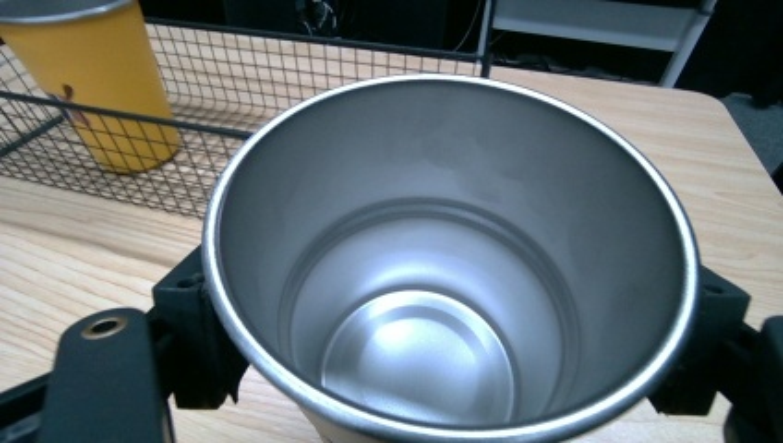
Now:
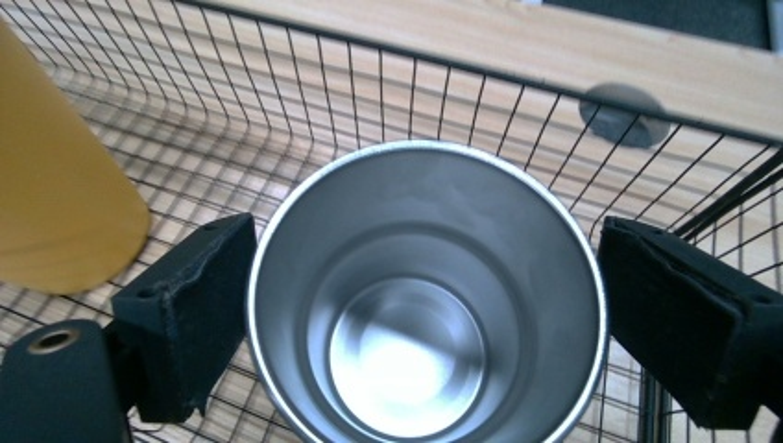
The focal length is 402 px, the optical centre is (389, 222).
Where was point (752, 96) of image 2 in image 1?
[534, 90]
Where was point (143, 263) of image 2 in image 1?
[174, 162]
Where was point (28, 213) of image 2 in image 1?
[133, 97]
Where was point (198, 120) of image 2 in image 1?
[208, 107]
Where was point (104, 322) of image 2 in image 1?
[150, 182]
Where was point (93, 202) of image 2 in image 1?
[158, 108]
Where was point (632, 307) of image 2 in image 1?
on the gripper
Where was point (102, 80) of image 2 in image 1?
hidden
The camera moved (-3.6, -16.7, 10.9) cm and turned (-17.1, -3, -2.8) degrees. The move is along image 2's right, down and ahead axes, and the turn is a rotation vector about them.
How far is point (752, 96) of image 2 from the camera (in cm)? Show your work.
Match in image 1: (534, 90)
Lens distortion: small
With the camera's turn undone = (534, 90) rotated by (17.1, 3, 2.8) degrees = (595, -58)
Disparity in x = 595 - 752 = -157 px
Pixels from centre = 595 - 389 = 206 px
Depth = (focal length * move right - pixels from centre * move ahead) / disparity = (402 * (-3.6) - 206 * 10.9) / (-157) = (-1447.2 - 2245.4) / (-157) = -3692.6 / (-157) = 23.5 cm
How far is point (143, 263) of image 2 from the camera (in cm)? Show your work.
Match in image 1: (174, 162)
Lens distortion: small
With the camera's turn undone = (174, 162) rotated by (17.1, 3, 2.8) degrees = (187, 22)
Disparity in y = 22 - 263 = -241 px
Pixels from centre = 22 - 222 = -200 px
Depth = (focal length * move down - pixels from centre * move ahead) / disparity = (402 * (-16.7) - (-200) * 10.9) / (-241) = (-6713.4 - (-2180)) / (-241) = -4533.4 / (-241) = 18.8 cm
